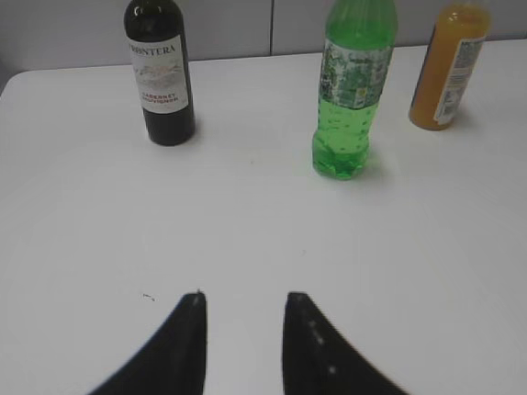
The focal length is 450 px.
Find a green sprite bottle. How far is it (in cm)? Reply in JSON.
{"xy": [360, 29], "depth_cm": 38.0}
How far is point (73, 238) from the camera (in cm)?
45.5
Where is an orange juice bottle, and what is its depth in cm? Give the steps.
Pixel: (463, 25)
Edge pixels: (427, 54), (471, 71)
Span in the image = √((471 - 427)² + (71 - 54)²) = 47 px
True span ≈ 5.2 cm
Distance from the camera = focal length · true span / span in the image = 450 · 5.2 / 47 = 49.8 cm
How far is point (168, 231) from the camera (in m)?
0.460
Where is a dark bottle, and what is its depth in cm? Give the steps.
Pixel: (154, 23)
Edge pixels: (135, 74), (188, 68)
Span in the image = √((188 - 135)² + (74 - 68)²) = 53 px
True span ≈ 5.8 cm
Distance from the camera = focal length · true span / span in the image = 450 · 5.8 / 53 = 49.2 cm
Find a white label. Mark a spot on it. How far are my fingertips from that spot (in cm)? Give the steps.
Where the fingertips would meet: at (244, 329), depth ≈ 12.0 cm
White label: at (158, 62), depth ≈ 47.5 cm
Forward = object depth - fingertip depth = 47.5 - 12.0 = 35.5 cm
Right of the fingertips ≈ -8.4 cm
Down from the fingertips ≈ -18.6 cm
Distance = √(forward² + right² + down²) = √(35.5² + (-8.4)² + (-18.6)²) = 40.9 cm
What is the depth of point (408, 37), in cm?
71.6
